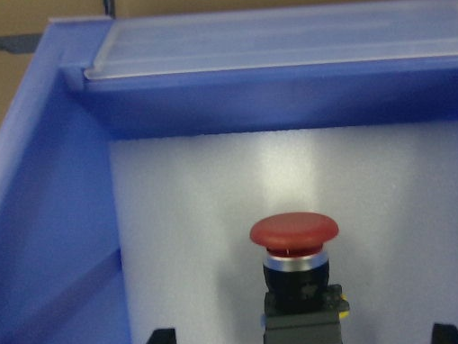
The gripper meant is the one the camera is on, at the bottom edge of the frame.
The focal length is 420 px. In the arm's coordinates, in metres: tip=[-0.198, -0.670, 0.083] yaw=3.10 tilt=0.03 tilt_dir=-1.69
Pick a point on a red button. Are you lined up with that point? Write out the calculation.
Red button: pixel (296, 233)
Where the gripper would land: (298, 317)
Error right in the picture ≈ -0.001 m
Error up in the picture ≈ 0.038 m
Picture right, in the arm's axes = (cos(yaw), sin(yaw)) = (cos(3.10), sin(3.10)) = (-0.999, 0.042)
Picture up, in the arm's axes = (-sin(yaw), cos(yaw)) = (-0.042, -0.999)
Move = error right * picture right + error up * picture up = -0.001 * (-0.999, 0.042) + 0.038 * (-0.042, -0.999) = (-0.001, -0.038) m
Goal = tip + move = (-0.198, -0.670) + (-0.001, -0.038) = (-0.199, -0.708) m
Length of the move = sqrt((-0.001)^2 + (-0.038)^2) = 0.038 m
Lined up (within 0.02 m)? 0.038 >= 0.02, so no
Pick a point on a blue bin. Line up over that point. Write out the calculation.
Blue bin: pixel (56, 341)
Where the gripper would land: (298, 317)
Error right in the picture ≈ -0.090 m
Error up in the picture ≈ 0.005 m (measured in the arm's xy plane; from this camera angle, the point appears below the landing spot)
Picture right, in the arm's axes = (cos(yaw), sin(yaw)) = (cos(3.10), sin(3.10)) = (-0.999, 0.042)
Picture up, in the arm's axes = (-sin(yaw), cos(yaw)) = (-0.042, -0.999)
Move = error right * picture right + error up * picture up = -0.090 * (-0.999, 0.042) + 0.005 * (-0.042, -0.999) = (0.090, -0.009) m
Goal = tip + move = (-0.198, -0.670) + (0.090, -0.009) = (-0.108, -0.679) m
Length of the move = sqrt(0.090^2 + (-0.009)^2) = 0.090 m
Lined up already (within 0.02 m)? 0.090 >= 0.02, so no
